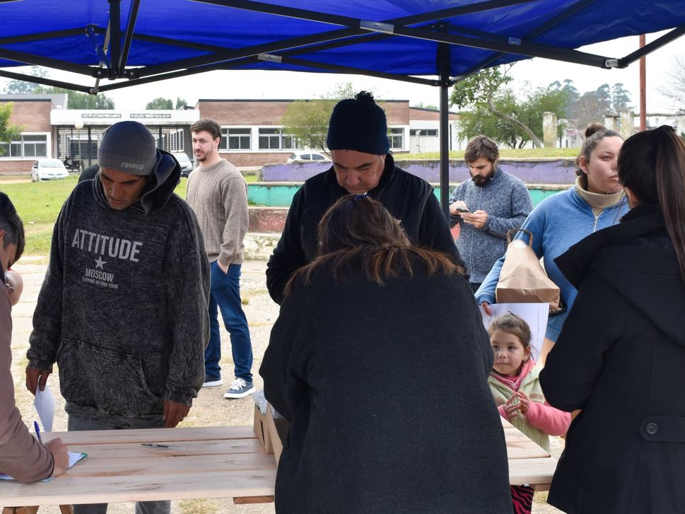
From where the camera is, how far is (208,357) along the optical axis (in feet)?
18.9

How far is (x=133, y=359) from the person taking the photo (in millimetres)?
2596

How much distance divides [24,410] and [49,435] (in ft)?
10.0

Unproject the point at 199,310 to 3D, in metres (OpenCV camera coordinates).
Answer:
(-0.45, 0.17, 2.59)

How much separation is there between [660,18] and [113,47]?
1.96 meters

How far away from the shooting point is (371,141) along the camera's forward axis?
2.49 meters

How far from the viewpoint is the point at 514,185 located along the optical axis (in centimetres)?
500

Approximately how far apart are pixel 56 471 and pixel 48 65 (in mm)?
1851

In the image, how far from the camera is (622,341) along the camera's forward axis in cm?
187

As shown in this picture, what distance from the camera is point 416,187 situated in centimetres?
259

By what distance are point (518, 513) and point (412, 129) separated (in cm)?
5258

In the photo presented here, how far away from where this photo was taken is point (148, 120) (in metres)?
45.3

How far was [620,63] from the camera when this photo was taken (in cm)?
318

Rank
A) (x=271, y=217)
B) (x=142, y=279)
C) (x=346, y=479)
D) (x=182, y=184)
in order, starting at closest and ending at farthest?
1. (x=346, y=479)
2. (x=142, y=279)
3. (x=271, y=217)
4. (x=182, y=184)

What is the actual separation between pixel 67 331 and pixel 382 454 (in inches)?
58.4

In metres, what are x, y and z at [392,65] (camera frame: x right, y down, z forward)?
(0.24, -0.93, 3.97)

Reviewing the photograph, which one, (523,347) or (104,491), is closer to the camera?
(104,491)

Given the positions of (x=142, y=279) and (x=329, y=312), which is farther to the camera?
(x=142, y=279)

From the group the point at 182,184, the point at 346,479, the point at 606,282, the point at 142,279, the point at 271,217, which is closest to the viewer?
the point at 346,479

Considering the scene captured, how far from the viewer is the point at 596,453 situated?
1.93 meters

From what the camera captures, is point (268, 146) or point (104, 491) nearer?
point (104, 491)

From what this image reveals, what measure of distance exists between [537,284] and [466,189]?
201 cm

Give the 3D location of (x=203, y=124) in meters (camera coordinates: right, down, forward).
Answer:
(-0.96, -0.92, 5.66)
